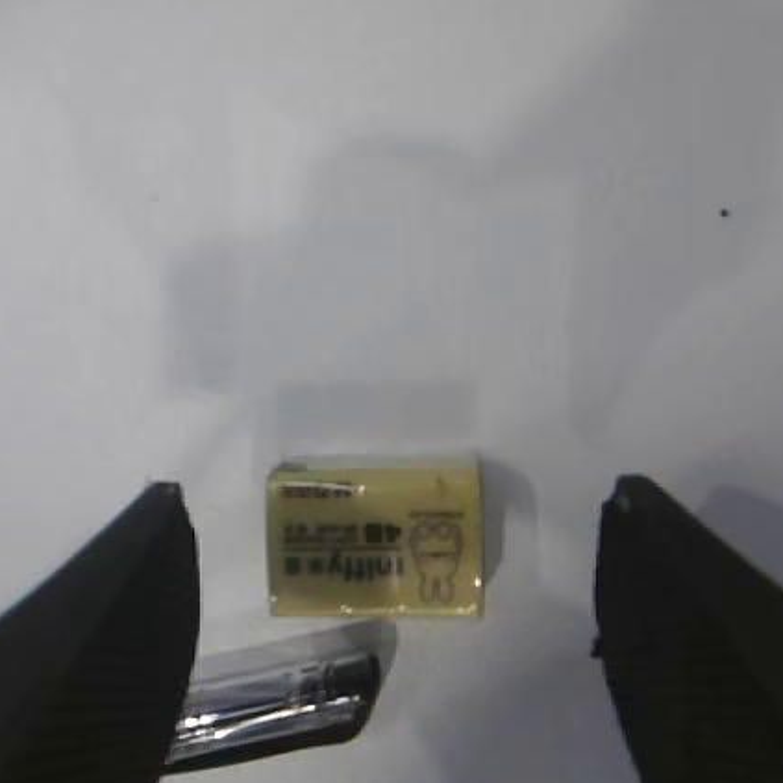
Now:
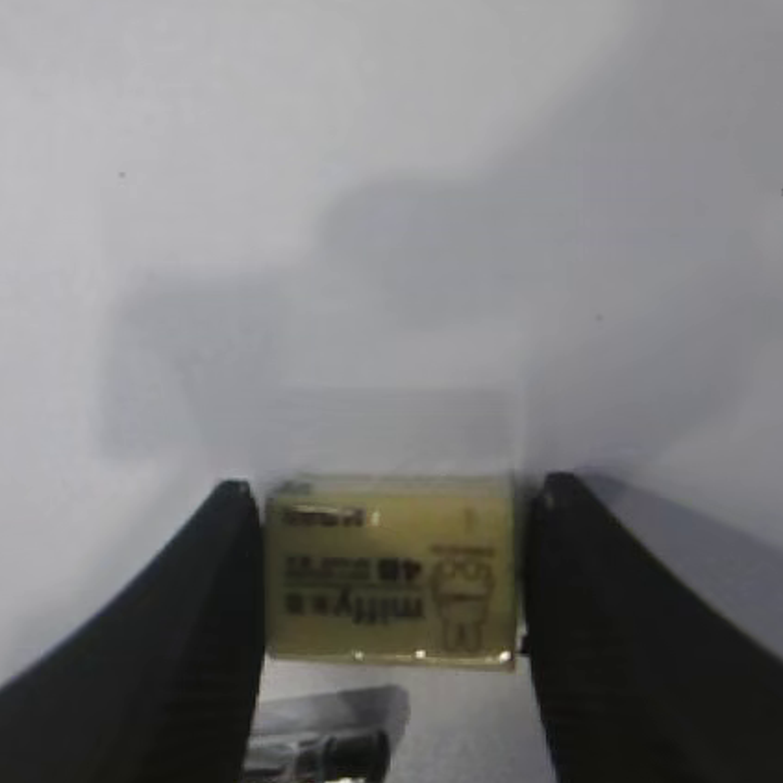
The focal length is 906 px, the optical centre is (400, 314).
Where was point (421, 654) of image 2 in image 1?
[401, 607]
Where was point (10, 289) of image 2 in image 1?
[48, 296]
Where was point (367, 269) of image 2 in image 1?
[355, 278]
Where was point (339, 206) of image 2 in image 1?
[331, 224]
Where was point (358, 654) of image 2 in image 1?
[346, 608]
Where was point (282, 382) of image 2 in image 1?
[283, 374]
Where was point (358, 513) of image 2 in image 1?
[346, 486]
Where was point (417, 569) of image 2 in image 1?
[397, 531]
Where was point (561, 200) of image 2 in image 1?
[518, 220]
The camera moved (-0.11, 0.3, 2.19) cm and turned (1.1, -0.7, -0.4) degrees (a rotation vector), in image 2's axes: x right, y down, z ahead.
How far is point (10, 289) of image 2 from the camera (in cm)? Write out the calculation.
Match in image 1: (48, 296)
Lens distortion: small
Corrected for the turn = (48, 296) rotated by (-1.1, 0.7, 0.4) degrees = (61, 311)
Parallax in x = 61 - 10 = 51 px
Pixels from centre = 61 - 400 = -339 px
Depth = (focal length · move right - pixels from centre · move ahead) / parallax = (906 · (-0.11) - (-339) · 2.19) / 51 = (-99.66 - (-742.41)) / 51 = 642.75 / 51 = 12.6 cm
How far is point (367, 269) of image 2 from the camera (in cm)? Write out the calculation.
Match in image 1: (355, 278)
Lens distortion: small
Corrected for the turn = (355, 278) rotated by (-1.1, 0.7, 0.4) degrees = (366, 295)
Parallax in y = 295 - 269 = 26 px
Pixels from centre = 295 - 314 = -19 px
Depth = (focal length · move down - pixels from centre · move ahead) / parallax = (906 · 0.3 - (-19) · 2.19) / 26 = (271.8 - (-41.61)) / 26 = 313.41 / 26 = 12.1 cm
